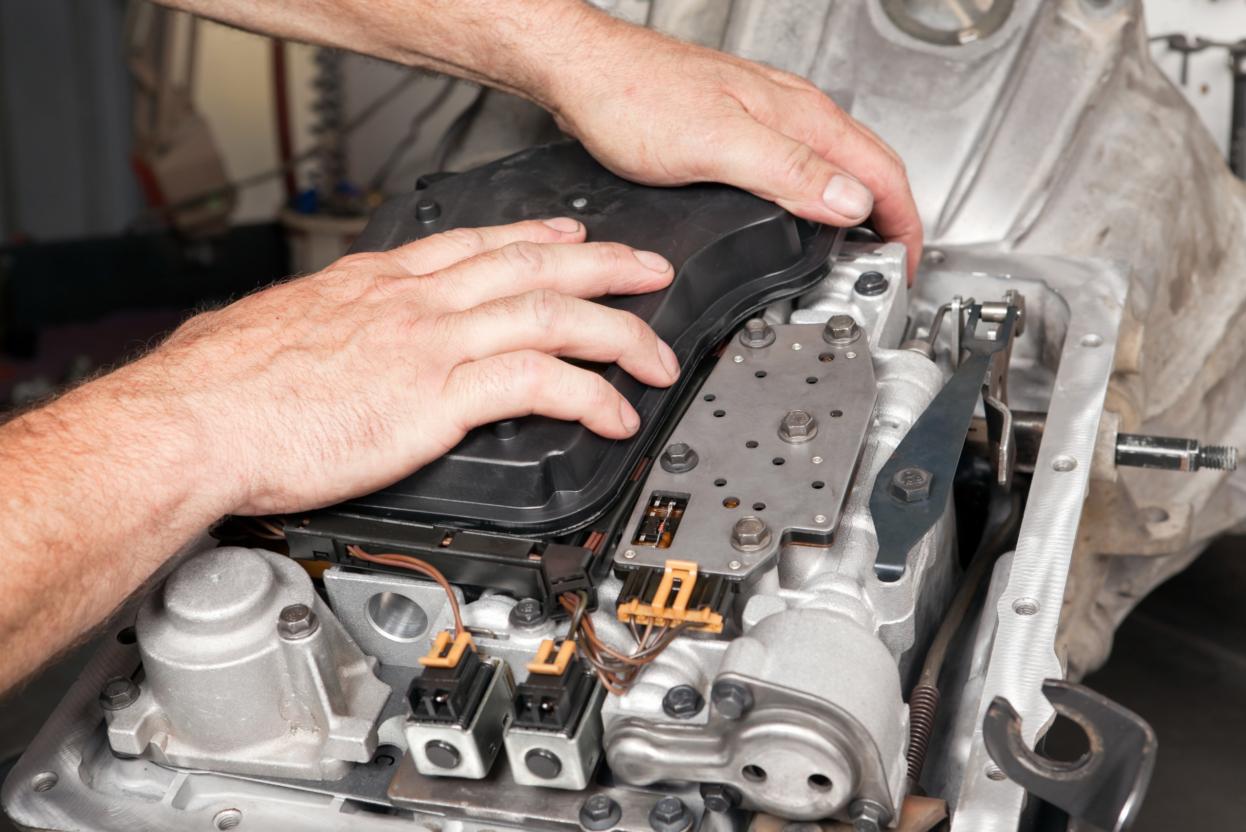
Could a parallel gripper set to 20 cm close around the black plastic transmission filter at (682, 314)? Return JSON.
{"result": true}
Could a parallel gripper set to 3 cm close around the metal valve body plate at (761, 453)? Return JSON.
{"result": false}
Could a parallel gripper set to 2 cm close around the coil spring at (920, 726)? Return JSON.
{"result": true}
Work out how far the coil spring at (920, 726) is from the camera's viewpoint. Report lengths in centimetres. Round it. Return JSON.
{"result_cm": 62}
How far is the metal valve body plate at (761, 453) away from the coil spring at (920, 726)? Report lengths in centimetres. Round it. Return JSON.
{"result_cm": 11}
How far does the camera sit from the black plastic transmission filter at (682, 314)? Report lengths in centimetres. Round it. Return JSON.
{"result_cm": 71}
